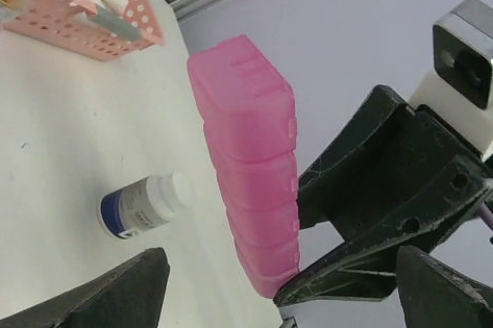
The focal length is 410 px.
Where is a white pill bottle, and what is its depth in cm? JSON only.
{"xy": [145, 205], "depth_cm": 38.8}
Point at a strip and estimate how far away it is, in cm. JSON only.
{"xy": [249, 162], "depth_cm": 14.1}
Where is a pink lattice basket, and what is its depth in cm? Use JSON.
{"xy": [103, 32], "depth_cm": 43.8}
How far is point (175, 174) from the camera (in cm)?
40.0
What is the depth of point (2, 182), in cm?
31.0
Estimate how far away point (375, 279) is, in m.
0.239
